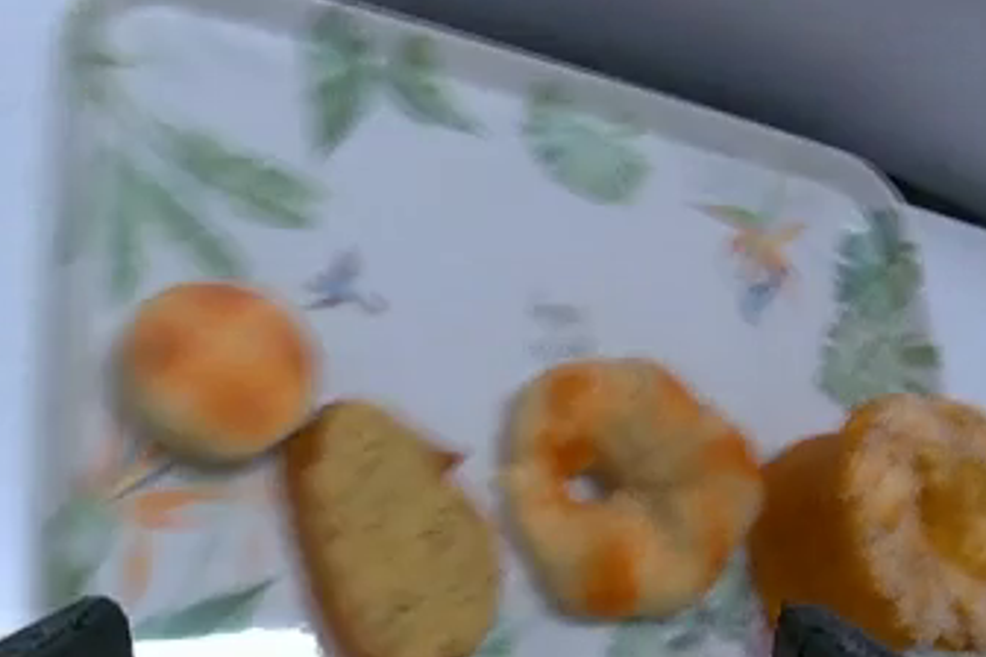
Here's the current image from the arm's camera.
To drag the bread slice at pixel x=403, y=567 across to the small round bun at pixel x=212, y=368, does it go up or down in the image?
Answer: Up
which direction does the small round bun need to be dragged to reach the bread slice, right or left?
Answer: Right
